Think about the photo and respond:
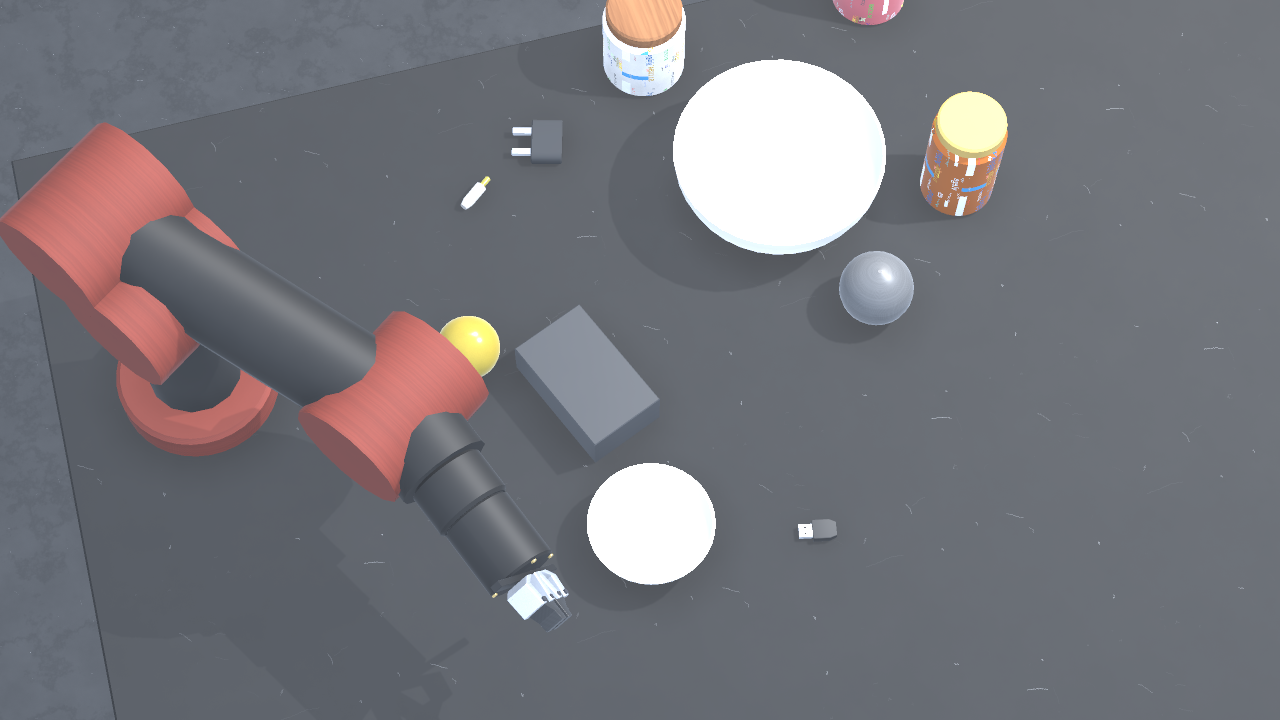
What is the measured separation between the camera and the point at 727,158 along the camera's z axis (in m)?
2.19

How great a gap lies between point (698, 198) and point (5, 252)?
1.19 meters

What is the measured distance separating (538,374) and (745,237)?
0.722ft

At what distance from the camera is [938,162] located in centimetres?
210.3

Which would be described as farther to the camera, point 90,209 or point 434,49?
point 434,49

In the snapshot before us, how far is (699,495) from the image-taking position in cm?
203.2

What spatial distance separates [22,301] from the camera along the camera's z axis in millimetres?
2941

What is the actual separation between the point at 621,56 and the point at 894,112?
26.7 centimetres

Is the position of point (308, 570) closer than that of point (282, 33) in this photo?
Yes

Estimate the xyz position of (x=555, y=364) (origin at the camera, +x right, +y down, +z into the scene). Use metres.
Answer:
(-0.074, 0.004, 2.067)

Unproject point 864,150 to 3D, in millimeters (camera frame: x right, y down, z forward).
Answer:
(206, -192, 2158)

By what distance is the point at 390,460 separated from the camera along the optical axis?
1.87 m

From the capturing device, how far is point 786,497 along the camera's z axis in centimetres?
205.9

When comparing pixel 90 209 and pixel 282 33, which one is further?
pixel 282 33

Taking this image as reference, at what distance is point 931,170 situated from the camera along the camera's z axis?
212.7cm

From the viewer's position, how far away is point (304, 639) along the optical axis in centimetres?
200.5

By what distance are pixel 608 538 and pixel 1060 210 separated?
529mm
